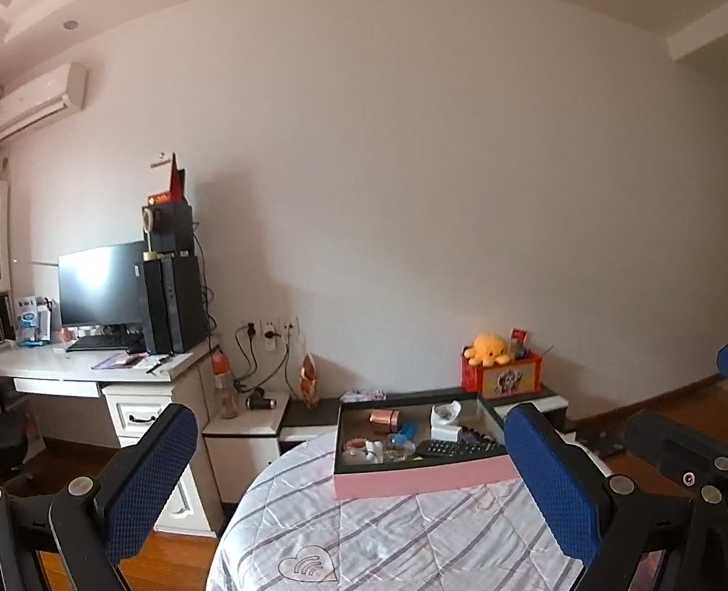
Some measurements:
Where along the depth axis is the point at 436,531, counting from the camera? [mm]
393mm

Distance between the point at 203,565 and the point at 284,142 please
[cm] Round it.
179cm

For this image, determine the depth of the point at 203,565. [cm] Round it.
100cm

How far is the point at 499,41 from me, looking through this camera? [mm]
1567mm

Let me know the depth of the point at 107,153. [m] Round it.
1.50m

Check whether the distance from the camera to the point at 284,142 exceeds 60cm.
yes

